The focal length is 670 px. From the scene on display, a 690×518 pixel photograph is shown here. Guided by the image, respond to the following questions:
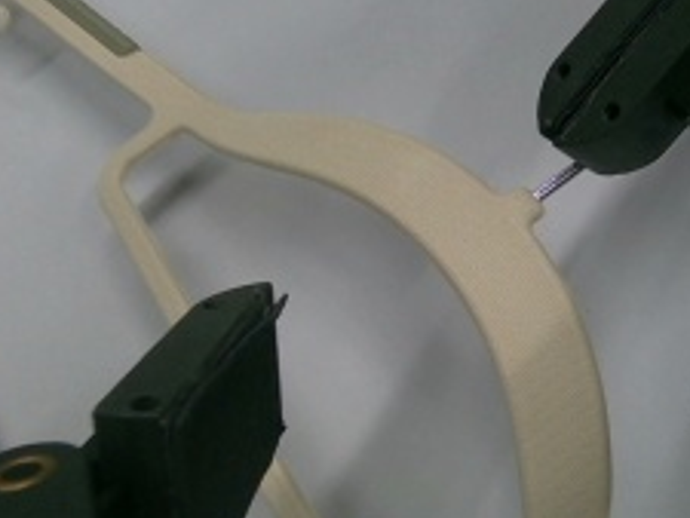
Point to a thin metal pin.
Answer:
(559, 179)

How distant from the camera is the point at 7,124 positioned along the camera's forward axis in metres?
0.200

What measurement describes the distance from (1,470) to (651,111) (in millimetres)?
112

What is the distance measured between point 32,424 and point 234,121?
84mm

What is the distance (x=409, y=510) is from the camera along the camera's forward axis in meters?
0.136

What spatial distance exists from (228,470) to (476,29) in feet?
0.569

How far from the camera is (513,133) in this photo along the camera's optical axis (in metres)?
0.189

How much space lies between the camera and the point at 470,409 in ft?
0.479

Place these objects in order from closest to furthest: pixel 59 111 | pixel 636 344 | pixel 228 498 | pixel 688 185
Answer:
pixel 228 498 < pixel 636 344 < pixel 688 185 < pixel 59 111

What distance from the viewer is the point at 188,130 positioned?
0.186 meters

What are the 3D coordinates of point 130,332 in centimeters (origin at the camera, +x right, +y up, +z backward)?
(-5.0, -1.8, -16.3)

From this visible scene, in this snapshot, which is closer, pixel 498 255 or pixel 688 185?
pixel 498 255

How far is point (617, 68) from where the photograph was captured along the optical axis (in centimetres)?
11.7

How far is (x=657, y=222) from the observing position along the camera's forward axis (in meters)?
0.170

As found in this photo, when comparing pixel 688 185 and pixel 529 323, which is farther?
pixel 688 185

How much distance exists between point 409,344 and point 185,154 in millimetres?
83

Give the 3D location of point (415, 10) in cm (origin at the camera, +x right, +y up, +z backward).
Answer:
(2.3, 8.0, -21.8)

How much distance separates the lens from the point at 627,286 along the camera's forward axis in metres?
0.160
